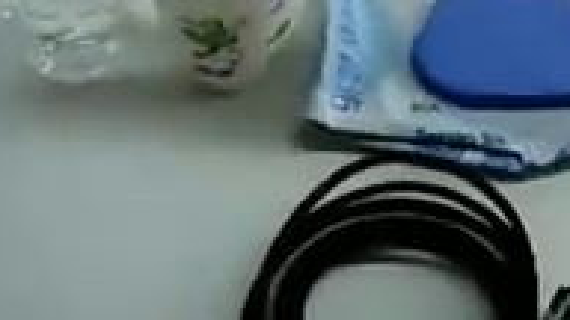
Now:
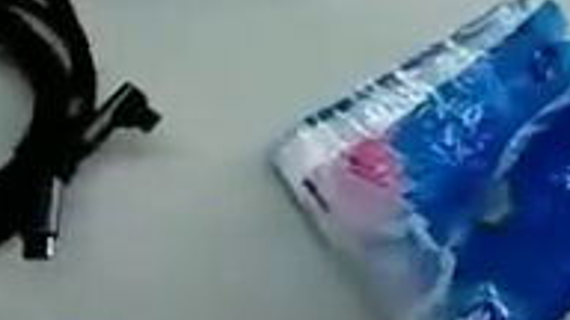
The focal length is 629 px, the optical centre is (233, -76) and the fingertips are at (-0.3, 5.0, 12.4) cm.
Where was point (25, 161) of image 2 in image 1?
out of view
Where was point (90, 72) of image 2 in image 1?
[535, 281]
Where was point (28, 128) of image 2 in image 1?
out of view
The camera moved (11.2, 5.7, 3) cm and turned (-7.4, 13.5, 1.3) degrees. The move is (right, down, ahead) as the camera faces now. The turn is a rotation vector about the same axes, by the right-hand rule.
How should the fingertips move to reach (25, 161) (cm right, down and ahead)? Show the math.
Same point in image 1: out of view, so can't triangulate
Depth by eye ≈ 16.5 cm
Right of the camera ≈ -6.0 cm
Down from the camera ≈ 6.8 cm
From the fingertips = (right, down, depth) - fingertips = (-6.0, 6.8, 16.5) - (-0.3, 5.0, 12.4) = (-5.7, 1.8, 4.1) cm
Would closing now pinch that exact spot? no
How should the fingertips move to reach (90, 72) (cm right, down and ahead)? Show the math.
Same point in image 1: (535, 281)
Lens distortion: too large to triangulate
Depth by eye ≈ 19.4 cm
Right of the camera ≈ -4.6 cm
Down from the camera ≈ 4.8 cm
From the fingertips = (right, down, depth) - fingertips = (-4.6, 4.8, 19.4) - (-0.3, 5.0, 12.4) = (-4.3, -0.2, 7.0) cm
Would closing now pinch that exact spot? no
